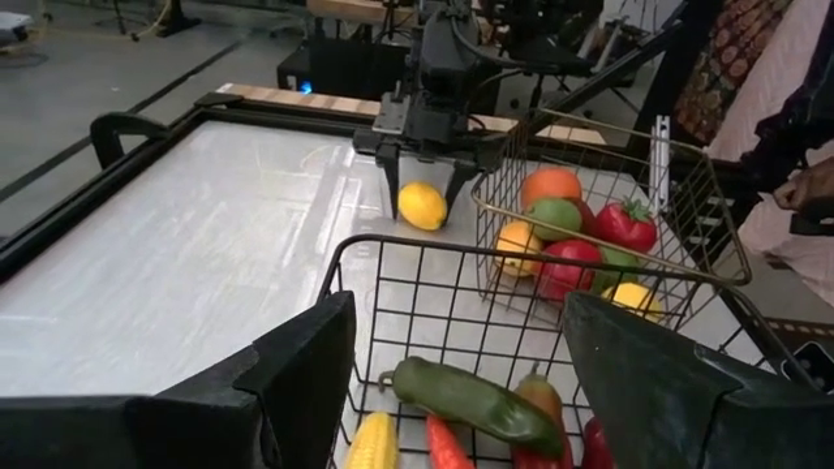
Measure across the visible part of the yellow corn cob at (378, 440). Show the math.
Physical span ≈ 2.7 cm
Edges: (353, 440), (396, 440)
Apparent span = 396 − 353 = 43 px
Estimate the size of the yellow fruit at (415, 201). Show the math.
Physical span ≈ 6.1 cm
Edges: (399, 193), (444, 216)
Apparent span = √((444 − 399)² + (216 − 193)²) = 51 px
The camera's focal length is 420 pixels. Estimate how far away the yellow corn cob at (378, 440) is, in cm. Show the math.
Depth = focal length × physical span / apparent span = 420 × 2.7 / 43 = 26.4 cm
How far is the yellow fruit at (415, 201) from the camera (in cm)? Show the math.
Depth = focal length × physical span / apparent span = 420 × 6.1 / 51 = 50.2 cm
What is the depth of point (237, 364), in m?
0.067
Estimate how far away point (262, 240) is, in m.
0.466
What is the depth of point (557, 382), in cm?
36.2
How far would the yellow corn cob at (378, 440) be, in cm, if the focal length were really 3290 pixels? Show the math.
Depth = focal length × physical span / apparent span = 3290 × 2.7 / 43 = 206.6 cm
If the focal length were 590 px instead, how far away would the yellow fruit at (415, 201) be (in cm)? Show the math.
Depth = focal length × physical span / apparent span = 590 × 6.1 / 51 = 70.6 cm
